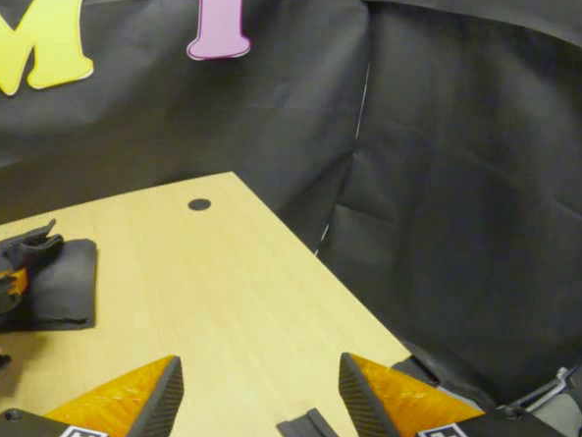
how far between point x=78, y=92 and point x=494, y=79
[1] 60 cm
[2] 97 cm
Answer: 2
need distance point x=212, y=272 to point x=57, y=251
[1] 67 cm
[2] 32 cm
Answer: 2
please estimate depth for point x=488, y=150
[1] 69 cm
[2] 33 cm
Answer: 1
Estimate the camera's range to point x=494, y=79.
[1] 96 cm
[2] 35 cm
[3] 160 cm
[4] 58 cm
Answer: 4
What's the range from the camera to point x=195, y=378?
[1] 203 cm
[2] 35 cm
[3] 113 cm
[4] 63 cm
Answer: 2
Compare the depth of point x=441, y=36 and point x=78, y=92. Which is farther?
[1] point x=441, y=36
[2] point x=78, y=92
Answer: 1
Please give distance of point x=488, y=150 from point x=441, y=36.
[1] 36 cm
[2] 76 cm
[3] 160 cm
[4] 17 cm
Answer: 1
